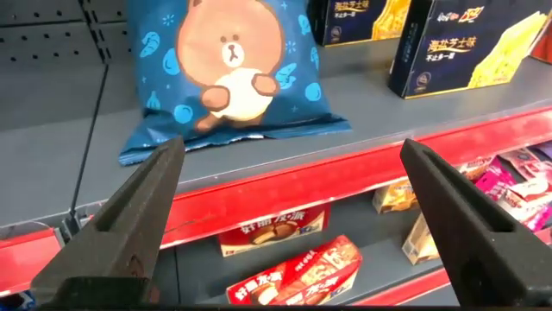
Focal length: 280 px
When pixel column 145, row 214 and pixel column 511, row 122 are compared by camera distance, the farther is pixel column 511, row 122.
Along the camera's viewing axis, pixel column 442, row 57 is 12.7 inches out.
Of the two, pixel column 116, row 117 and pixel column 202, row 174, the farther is pixel column 116, row 117.
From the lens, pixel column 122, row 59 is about 16.3 inches away.
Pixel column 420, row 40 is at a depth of 11.9 inches.
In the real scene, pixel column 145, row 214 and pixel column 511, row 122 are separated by 15.5 inches, point to point.
